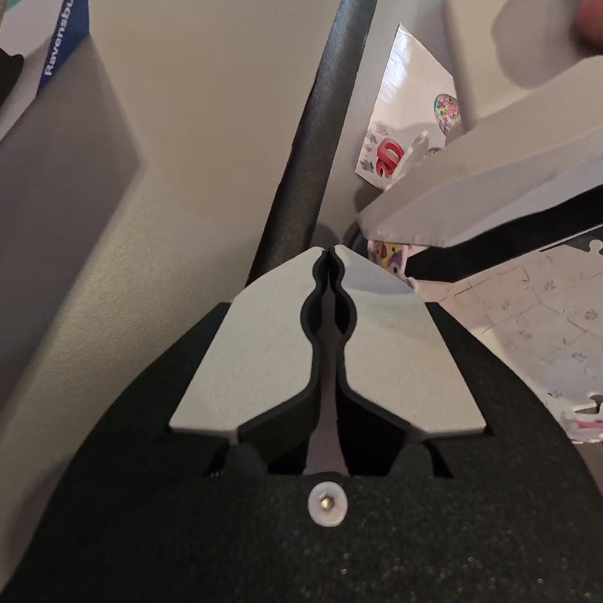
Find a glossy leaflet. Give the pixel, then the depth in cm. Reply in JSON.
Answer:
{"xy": [407, 86], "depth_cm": 21.4}

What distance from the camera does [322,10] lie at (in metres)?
0.186

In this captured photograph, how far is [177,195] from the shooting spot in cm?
13.2

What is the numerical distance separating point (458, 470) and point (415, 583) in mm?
19

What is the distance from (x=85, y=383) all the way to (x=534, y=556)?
11.8 cm

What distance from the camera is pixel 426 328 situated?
0.084 metres

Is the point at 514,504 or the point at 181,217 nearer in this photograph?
the point at 514,504

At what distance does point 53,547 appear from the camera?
0.055 metres

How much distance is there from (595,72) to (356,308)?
6.9 centimetres

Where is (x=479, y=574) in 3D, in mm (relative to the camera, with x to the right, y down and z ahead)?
(23, 35, 43)

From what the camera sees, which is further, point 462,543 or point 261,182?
point 261,182

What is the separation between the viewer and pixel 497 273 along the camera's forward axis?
167 mm

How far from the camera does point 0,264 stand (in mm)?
106

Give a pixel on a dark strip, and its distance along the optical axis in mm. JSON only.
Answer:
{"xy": [335, 95], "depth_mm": 180}

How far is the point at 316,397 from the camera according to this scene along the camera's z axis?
7.4 cm

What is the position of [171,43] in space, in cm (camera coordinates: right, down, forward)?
(-5.5, -11.2, 14.0)

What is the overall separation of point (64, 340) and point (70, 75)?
3.71 inches

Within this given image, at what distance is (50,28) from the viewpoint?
0.102 meters
